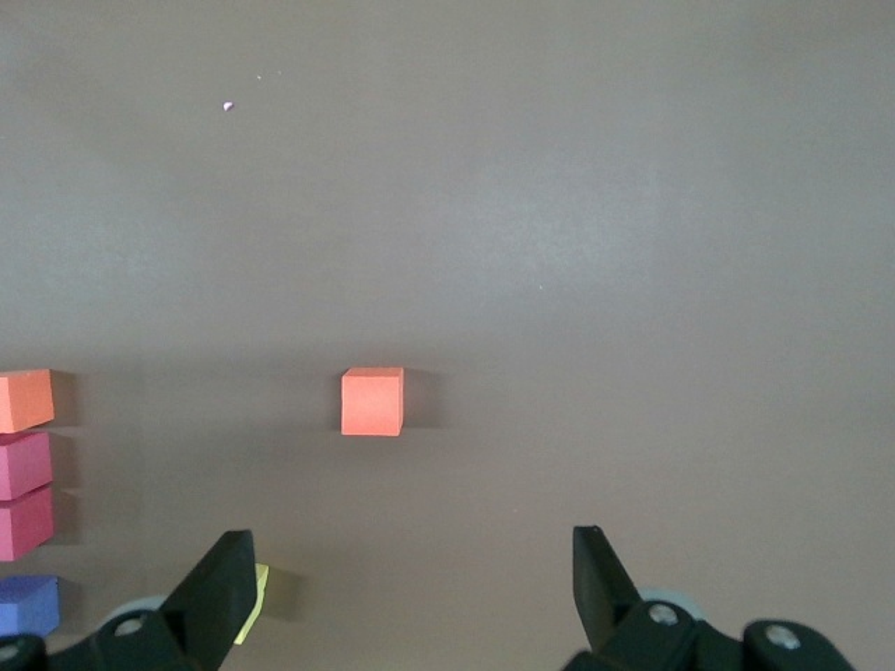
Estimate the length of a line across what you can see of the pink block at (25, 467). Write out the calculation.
Real span ≈ 6.4 cm
Endpoints: (25, 434), (25, 492)
Span in the image = 492 - 434 = 58 px
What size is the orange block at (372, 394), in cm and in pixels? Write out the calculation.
Real span ≈ 7.0 cm
Endpoints: (372, 368), (372, 435)
Span in the image = 435 - 368 = 67 px
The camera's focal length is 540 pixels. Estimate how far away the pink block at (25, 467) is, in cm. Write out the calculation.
Depth = focal length · real span / span in the image = 540 · 6.4 / 58 = 59.6 cm
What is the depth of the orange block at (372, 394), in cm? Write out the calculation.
Depth = focal length · real span / span in the image = 540 · 7.0 / 67 = 56.4 cm
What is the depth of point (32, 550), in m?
0.64
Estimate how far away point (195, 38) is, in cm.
57.9
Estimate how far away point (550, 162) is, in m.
0.59
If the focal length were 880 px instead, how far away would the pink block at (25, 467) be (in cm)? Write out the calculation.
Depth = focal length · real span / span in the image = 880 · 6.4 / 58 = 97.1 cm
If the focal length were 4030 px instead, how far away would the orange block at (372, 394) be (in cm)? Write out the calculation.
Depth = focal length · real span / span in the image = 4030 · 7.0 / 67 = 421.0 cm
